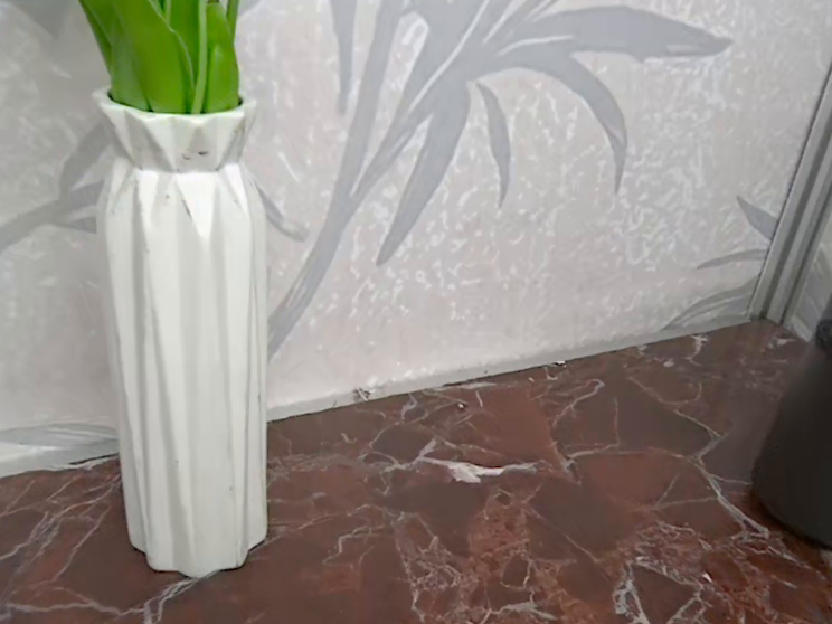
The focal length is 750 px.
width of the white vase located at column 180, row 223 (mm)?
~75 millimeters
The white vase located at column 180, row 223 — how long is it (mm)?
~233 millimeters
